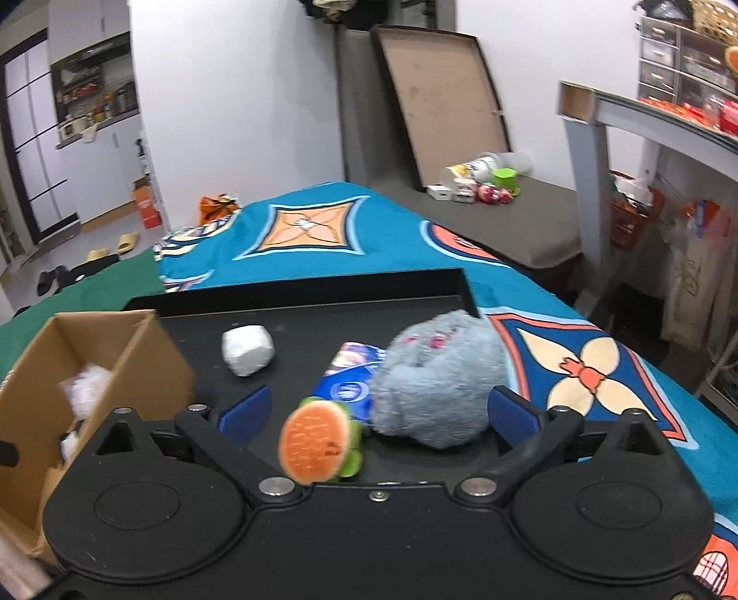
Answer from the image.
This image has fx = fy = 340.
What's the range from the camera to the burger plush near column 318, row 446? Around 0.20 metres.
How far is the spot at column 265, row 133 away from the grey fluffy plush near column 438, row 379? That's roughly 1.49 metres.
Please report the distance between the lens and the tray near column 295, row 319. Looks like 0.34 metres.
